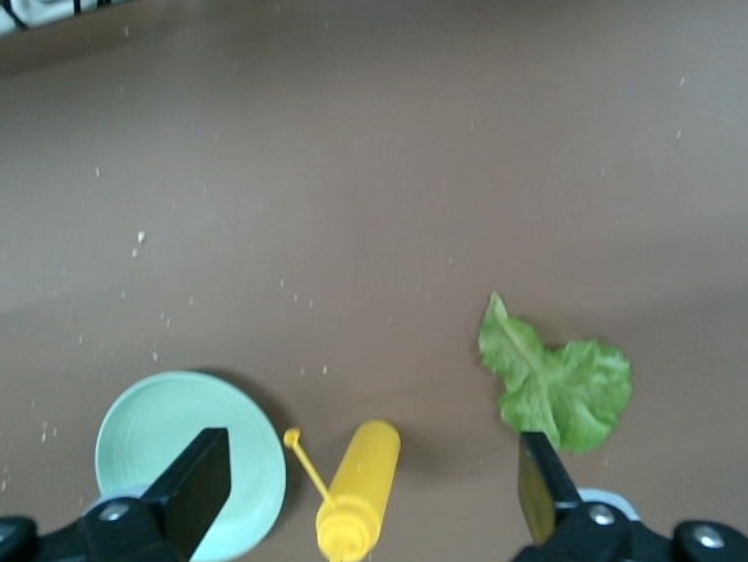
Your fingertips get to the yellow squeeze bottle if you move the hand 0.029 metres left, 0.136 metres down and 0.172 metres forward.
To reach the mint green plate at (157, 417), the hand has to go left.
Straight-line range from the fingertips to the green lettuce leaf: 0.341 metres.
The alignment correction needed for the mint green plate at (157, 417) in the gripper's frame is 0.246 metres left and 0.136 metres down.
